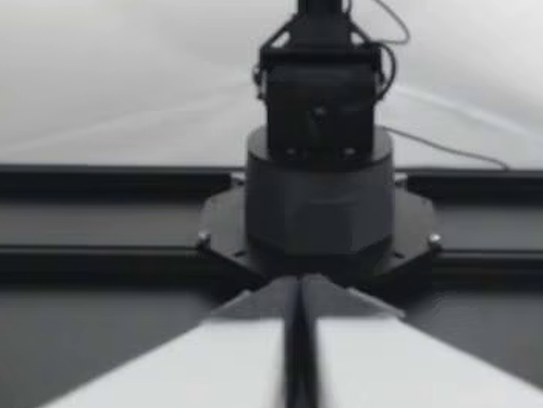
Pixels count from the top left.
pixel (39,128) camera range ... 106 cm.
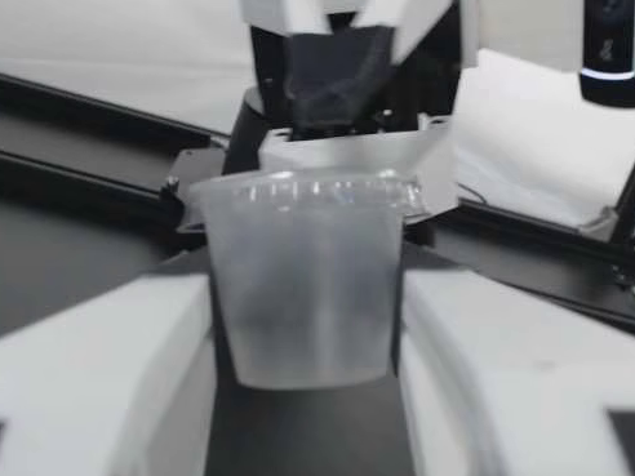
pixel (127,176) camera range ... 66 cm.
